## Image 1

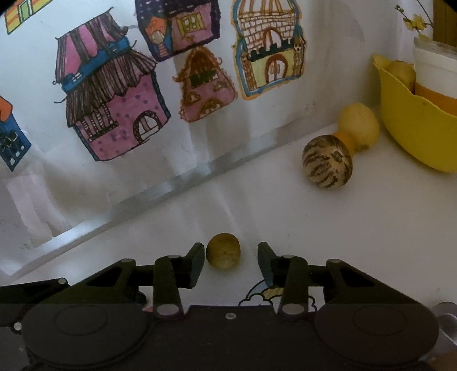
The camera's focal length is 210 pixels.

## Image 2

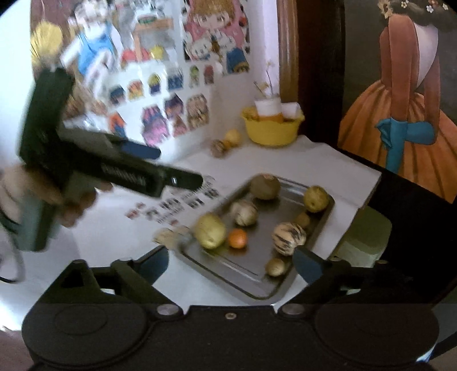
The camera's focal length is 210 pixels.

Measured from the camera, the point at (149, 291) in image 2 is 6.3cm away.
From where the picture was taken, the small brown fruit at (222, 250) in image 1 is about 15.2cm away.
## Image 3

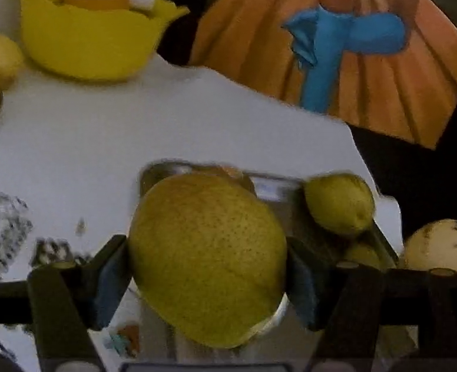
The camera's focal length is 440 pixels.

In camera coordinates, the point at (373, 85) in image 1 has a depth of 24.3cm.
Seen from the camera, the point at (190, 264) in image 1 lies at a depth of 10.1cm.
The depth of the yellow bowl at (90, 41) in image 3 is 42.2cm.
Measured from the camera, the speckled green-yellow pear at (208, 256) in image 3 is 12.3cm away.
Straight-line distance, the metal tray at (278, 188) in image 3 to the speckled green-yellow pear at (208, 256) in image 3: 27.2cm.
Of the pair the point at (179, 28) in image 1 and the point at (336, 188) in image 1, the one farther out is the point at (336, 188) in image 1.
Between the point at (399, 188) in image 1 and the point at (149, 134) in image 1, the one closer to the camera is the point at (149, 134) in image 1.
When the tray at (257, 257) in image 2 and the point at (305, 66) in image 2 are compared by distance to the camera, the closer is the tray at (257, 257) in image 2.
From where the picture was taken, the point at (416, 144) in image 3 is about 93.2cm away.
